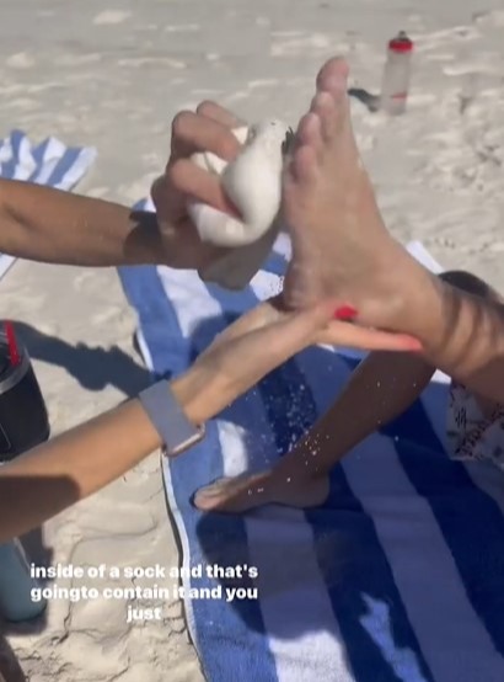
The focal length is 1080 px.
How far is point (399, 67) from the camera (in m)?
3.168
